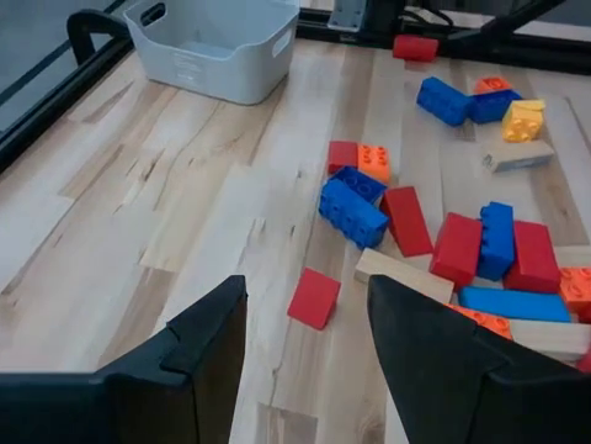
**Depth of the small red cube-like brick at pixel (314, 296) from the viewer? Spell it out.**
Three hundred nine millimetres

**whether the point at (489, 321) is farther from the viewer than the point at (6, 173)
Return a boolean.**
False

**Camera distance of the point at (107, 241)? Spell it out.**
Three hundred forty-six millimetres

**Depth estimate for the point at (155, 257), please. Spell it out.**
Three hundred thirty-eight millimetres

